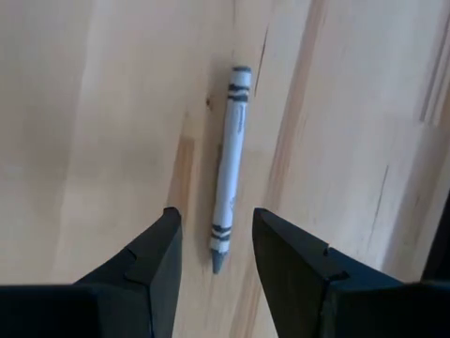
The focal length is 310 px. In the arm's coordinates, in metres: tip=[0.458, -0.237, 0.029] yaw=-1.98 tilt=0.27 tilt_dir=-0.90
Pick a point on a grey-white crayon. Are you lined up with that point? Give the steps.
Grey-white crayon: pixel (228, 177)
Where the gripper would land: (207, 202)
Error right in the image: about 0.008 m
Error up in the image: about 0.012 m
Image right, in the arm's axes = (cos(yaw), sin(yaw)) = (cos(-1.98), sin(-1.98)) = (-0.398, -0.917)
Image up, in the arm's axes = (-sin(yaw), cos(yaw)) = (0.917, -0.398)
Move = error right * image right + error up * image up = 0.008 * (-0.398, -0.917) + 0.012 * (0.917, -0.398) = (0.008, -0.012) m
Target = tip + move = (0.458, -0.237) + (0.008, -0.012) = (0.466, -0.249) m
Distance to move = sqrt(0.008^2 + (-0.012)^2) = 0.014 m
Lined up (within 0.02 m)? 0.014 < 0.02, so yes
